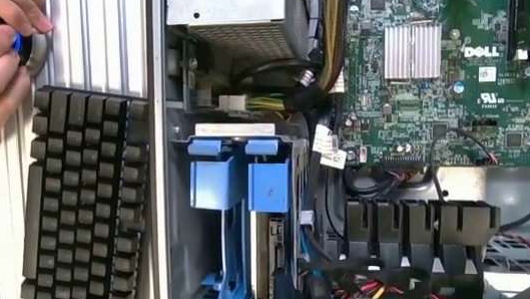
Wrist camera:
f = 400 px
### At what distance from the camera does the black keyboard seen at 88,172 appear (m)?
0.370

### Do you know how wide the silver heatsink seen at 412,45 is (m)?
0.044

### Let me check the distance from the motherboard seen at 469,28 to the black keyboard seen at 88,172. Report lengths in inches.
14.1

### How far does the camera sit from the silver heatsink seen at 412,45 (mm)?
319

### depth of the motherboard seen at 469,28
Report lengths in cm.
31.9

